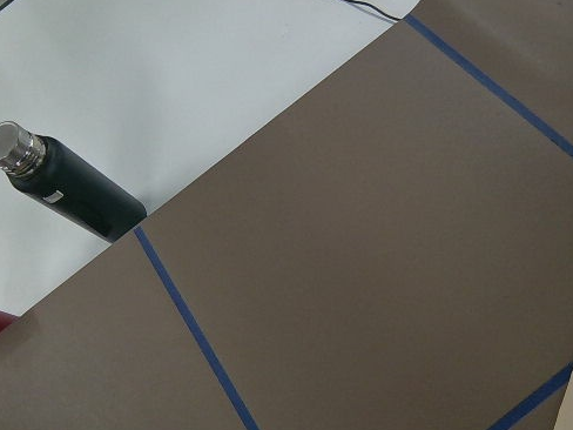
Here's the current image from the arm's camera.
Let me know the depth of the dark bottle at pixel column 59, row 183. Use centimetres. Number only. 62.1
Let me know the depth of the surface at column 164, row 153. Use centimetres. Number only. 81.4
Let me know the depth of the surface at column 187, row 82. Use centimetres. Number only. 85.5
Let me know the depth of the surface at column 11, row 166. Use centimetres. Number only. 58.7
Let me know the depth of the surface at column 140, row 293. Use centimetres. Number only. 60.9
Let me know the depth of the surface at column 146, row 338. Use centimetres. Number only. 58.4
